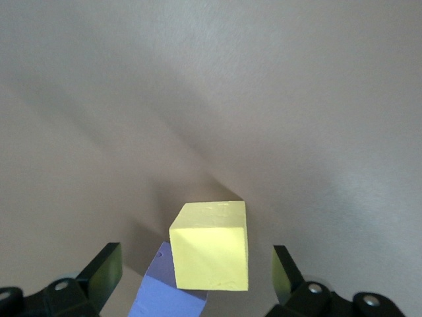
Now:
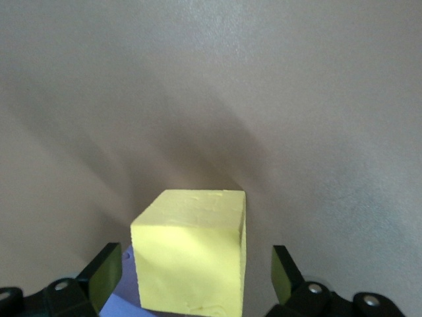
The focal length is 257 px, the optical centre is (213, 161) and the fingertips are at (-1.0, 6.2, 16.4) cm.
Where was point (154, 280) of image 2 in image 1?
[186, 267]
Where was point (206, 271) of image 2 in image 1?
[222, 258]
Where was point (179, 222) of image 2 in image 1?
[202, 225]
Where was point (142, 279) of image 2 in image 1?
[177, 267]
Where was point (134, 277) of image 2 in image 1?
[172, 266]
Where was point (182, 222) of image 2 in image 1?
[204, 224]
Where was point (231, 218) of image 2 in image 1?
[237, 220]
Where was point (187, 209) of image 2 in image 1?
[205, 216]
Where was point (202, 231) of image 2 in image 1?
[218, 230]
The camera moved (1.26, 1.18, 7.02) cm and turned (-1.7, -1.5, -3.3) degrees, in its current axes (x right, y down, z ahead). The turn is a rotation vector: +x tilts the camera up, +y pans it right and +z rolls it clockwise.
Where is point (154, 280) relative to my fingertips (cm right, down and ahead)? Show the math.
Same point in image 1: (186, 267)
Lens distortion: small
Without the rotation = (186, 267) rotated by (1.7, 1.5, 3.3) degrees = (187, 256)
Parallax in x = 187 - 154 = 33 px
Pixels from centre = 187 - 213 = -26 px
Depth = (focal length * move right - pixels from centre * move ahead) / parallax = (257 * 1.26 - (-26) * 7.02) / 33 = (323.82 - (-182.52)) / 33 = 506.34 / 33 = 15.3 cm
Right of the camera = (x - centre x) * depth / focal length = (154 - 213) * 15.3 / 257 = -3.5 cm
Down from the camera = (y - centre y) * depth / focal length = (280 - 161) * 15.3 / 257 = 7.1 cm
Offset = (right, down, depth) - fingertips = (-3.5, 7.1, 15.3) - (-1.0, 6.2, 16.4) = (-2.5, 0.9, -1.1) cm
Between the fingers? maybe
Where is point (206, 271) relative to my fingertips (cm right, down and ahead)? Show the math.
Same point in image 1: (222, 258)
Lens distortion: small
Without the rotation = (222, 258) rotated by (1.7, 1.5, 3.3) degrees = (223, 250)
Parallax in y = 250 - 271 = -21 px
Pixels from centre = 250 - 161 = 89 px
Depth = (focal length * move down - pixels from centre * move ahead) / parallax = (257 * 1.18 - 89 * 7.02) / (-21) = (303.26 - 624.78) / (-21) = -321.52 / (-21) = 15.3 cm
Right of the camera = (x - centre x) * depth / focal length = (206 - 213) * 15.3 / 257 = -0.4 cm
Down from the camera = (y - centre y) * depth / focal length = (271 - 161) * 15.3 / 257 = 6.5 cm
Offset = (right, down, depth) - fingertips = (-0.4, 6.5, 15.3) - (-1.0, 6.2, 16.4) = (0.6, 0.3, -1.1) cm
Between the fingers? yes
